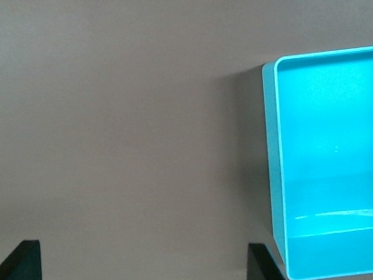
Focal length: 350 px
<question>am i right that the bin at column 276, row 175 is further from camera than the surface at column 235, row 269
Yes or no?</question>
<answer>No.</answer>
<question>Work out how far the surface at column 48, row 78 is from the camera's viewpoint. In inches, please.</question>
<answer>21.1 in.</answer>
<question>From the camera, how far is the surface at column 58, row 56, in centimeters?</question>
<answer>53.0 cm.</answer>
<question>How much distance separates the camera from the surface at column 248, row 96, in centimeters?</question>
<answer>56.1 cm.</answer>
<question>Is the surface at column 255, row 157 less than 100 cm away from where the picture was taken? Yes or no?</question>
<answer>Yes.</answer>
